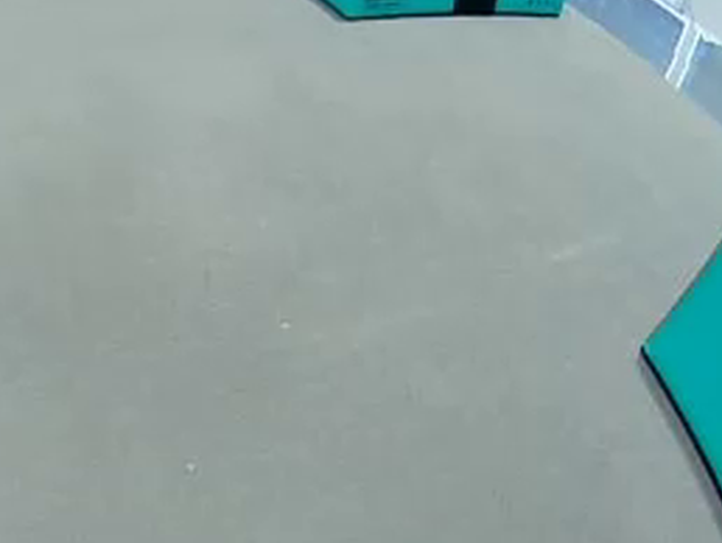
checking depth order, pixel column 698, row 480 or pixel column 429, row 107 nearer the camera? pixel column 698, row 480
If I'm looking through this camera, how far away is pixel column 295, row 491? I need it in metres. approx. 0.240 m
Please report the distance between the lens and pixel column 437, row 519. I need it in metres. approx. 0.242 m
